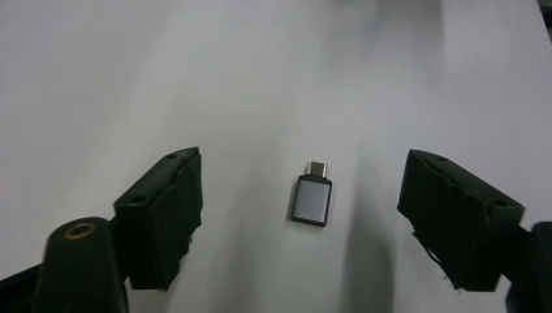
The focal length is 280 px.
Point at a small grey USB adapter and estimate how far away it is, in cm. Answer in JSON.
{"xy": [313, 192], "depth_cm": 11.5}
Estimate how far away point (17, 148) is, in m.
0.135
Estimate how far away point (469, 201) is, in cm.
6.6
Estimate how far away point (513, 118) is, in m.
0.139
